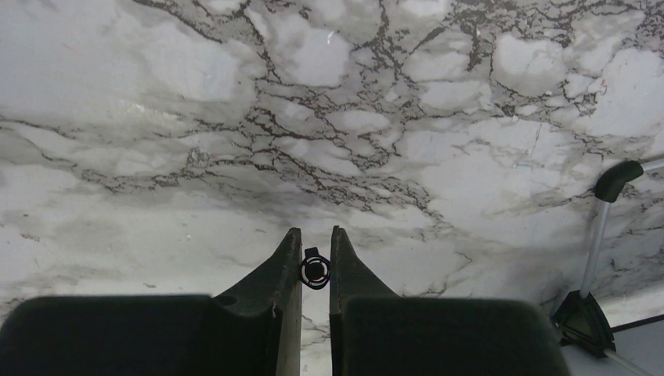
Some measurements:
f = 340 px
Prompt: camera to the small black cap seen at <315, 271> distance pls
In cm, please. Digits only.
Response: 14

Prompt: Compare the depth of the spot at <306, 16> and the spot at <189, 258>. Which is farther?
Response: spot at <189, 258>

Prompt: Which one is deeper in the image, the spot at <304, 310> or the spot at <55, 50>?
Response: spot at <304, 310>

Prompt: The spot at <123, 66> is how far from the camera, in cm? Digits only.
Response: 11

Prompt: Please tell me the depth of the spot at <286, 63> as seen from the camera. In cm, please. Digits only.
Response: 12

